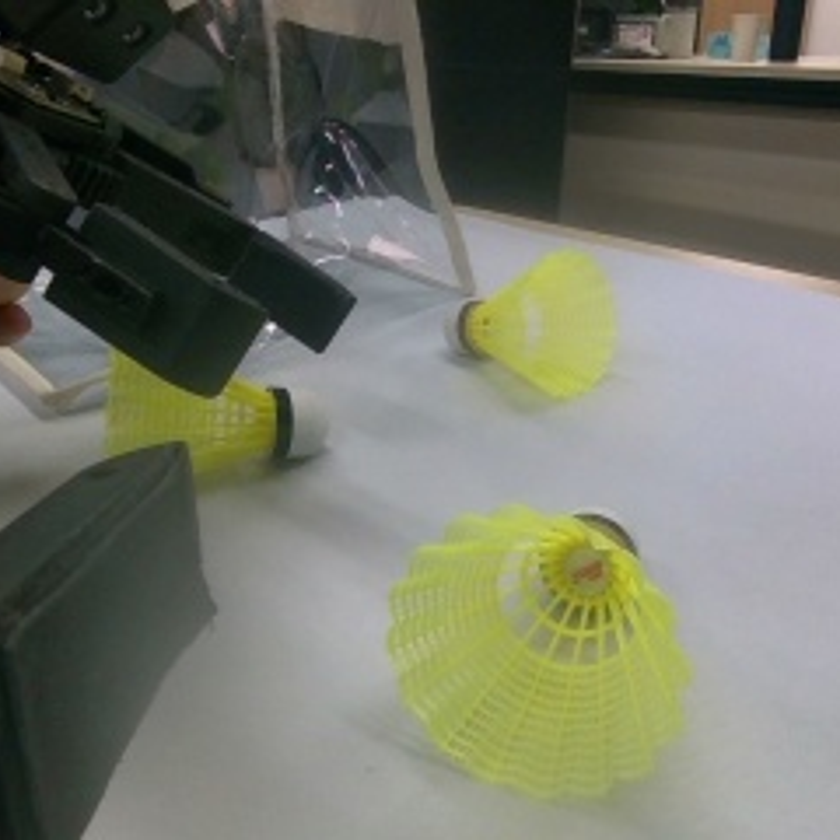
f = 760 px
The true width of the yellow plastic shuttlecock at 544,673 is 6.2 centimeters.
